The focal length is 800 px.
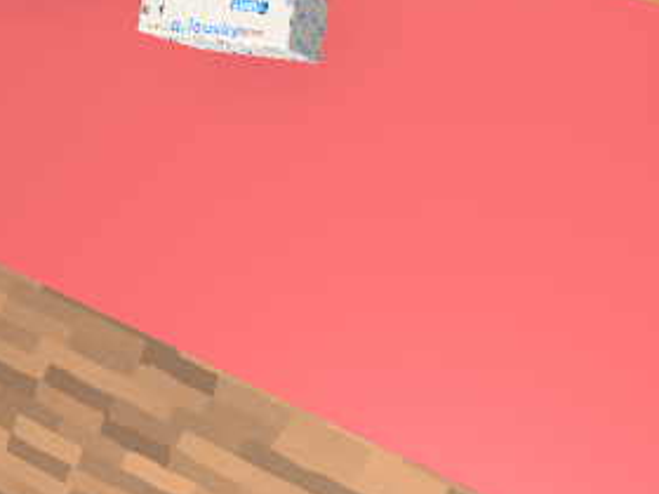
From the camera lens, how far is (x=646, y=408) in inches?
16.32

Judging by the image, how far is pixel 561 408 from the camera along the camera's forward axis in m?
0.42

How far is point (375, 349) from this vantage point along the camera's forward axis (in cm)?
42.4

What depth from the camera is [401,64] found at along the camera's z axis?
40.0 centimetres

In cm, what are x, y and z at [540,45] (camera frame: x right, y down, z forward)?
(9.4, -9.2, 39.3)

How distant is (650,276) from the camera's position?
40.5 cm

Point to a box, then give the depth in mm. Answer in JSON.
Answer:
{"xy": [234, 8], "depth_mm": 307}

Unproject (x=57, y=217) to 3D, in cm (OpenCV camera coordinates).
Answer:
(-15.3, -1.7, 43.1)

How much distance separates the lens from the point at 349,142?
409 mm

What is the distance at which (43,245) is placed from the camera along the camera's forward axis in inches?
17.13

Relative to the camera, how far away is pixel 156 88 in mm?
414
